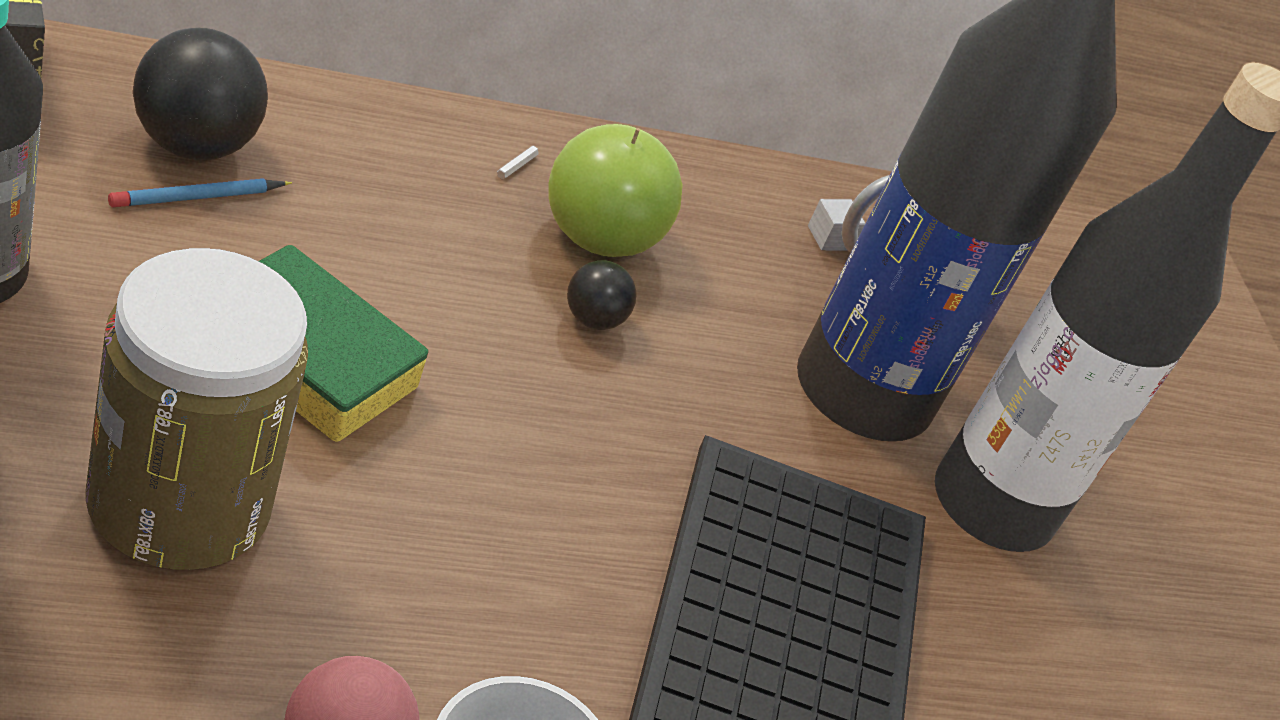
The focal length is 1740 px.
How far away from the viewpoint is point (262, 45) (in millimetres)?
1496

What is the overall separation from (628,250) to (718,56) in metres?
0.57

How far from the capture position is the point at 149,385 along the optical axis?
2.376ft

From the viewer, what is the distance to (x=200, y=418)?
0.73 meters

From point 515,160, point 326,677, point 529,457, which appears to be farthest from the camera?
point 515,160

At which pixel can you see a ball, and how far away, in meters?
(601,295), 0.978 meters

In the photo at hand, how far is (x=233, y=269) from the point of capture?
0.76 m

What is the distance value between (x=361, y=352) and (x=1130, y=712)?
0.44 meters

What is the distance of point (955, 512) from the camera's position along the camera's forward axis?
3.208 feet

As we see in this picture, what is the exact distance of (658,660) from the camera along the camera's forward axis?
2.724 ft

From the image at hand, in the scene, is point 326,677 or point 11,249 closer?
point 326,677

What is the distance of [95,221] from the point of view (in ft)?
3.11

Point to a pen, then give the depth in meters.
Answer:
[192,192], 0.977 meters

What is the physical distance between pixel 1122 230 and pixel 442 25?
0.80 metres

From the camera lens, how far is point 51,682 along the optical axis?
743 millimetres

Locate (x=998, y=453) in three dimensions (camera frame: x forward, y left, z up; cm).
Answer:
(94.2, -19.4, -5.1)

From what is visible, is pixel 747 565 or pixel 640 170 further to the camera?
pixel 640 170

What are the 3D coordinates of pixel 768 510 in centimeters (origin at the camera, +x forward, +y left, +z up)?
(91.9, -6.8, -7.9)

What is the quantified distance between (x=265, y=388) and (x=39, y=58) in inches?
13.09
